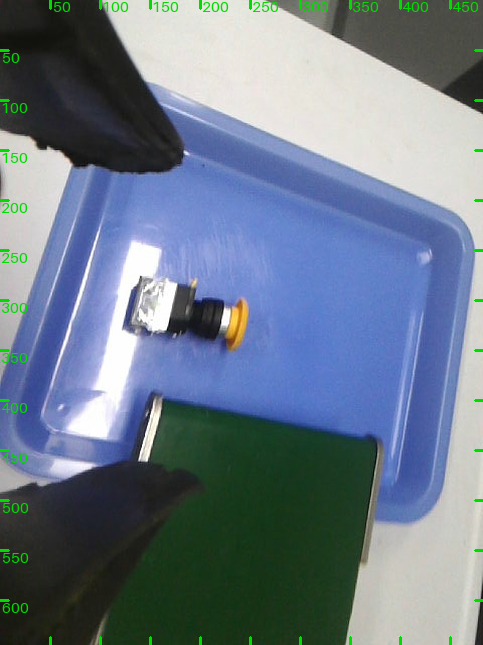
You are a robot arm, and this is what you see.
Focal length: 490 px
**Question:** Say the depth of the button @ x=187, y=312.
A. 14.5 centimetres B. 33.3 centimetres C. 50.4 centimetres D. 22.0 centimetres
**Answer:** B

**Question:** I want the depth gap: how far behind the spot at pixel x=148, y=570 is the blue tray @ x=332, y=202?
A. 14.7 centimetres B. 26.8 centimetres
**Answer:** A

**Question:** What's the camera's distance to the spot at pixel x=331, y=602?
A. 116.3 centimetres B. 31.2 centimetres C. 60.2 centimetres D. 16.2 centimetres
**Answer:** B

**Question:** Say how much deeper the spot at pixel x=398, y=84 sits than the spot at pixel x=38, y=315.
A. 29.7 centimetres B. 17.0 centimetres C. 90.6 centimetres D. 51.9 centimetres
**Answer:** B

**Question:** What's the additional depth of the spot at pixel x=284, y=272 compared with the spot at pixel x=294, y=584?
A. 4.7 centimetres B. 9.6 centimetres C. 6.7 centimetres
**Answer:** B

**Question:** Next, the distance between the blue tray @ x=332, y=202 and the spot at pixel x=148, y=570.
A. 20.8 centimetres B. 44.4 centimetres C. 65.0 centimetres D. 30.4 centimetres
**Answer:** D

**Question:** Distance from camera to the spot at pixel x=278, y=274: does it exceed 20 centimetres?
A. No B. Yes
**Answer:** B

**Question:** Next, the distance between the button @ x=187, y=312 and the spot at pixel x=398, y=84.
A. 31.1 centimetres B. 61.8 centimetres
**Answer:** A

